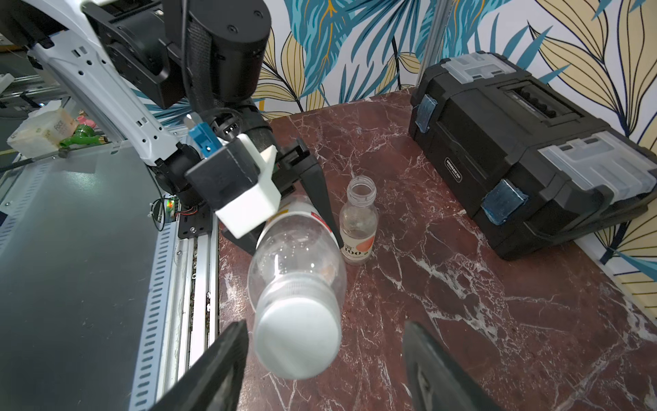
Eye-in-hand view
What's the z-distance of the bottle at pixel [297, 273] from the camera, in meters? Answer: 0.109 m.
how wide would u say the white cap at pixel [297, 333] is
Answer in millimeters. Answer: 35 mm or so.
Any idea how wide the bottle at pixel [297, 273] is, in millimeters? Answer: About 54 mm.
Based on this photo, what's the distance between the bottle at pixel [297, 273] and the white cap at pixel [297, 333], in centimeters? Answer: About 2.4 cm apart.
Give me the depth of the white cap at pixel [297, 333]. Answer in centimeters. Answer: The white cap at pixel [297, 333] sits about 9.4 cm away.
